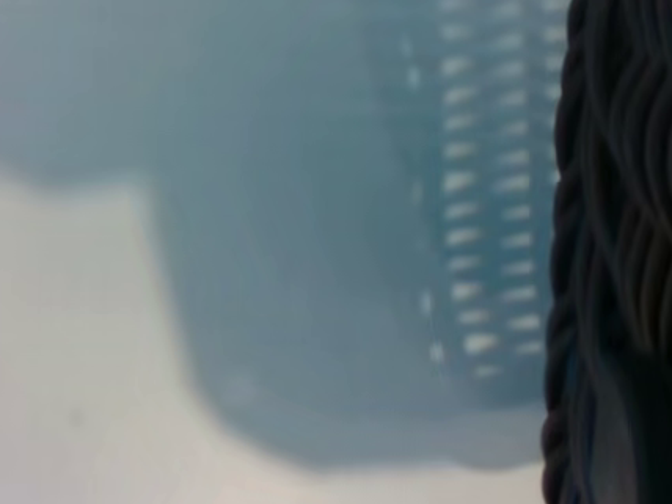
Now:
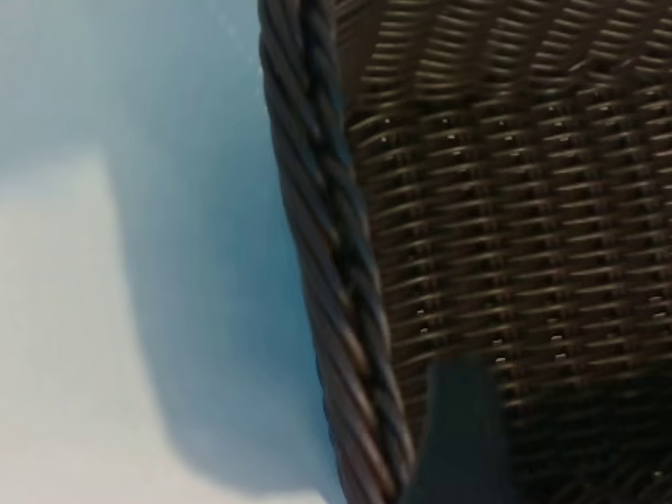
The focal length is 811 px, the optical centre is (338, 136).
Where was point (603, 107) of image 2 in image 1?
out of view
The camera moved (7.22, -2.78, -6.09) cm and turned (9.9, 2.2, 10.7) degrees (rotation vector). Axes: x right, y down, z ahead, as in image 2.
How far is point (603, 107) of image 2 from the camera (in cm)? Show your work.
Same point in image 1: out of view, so can't triangulate
Depth by eye ≈ 21.0 cm
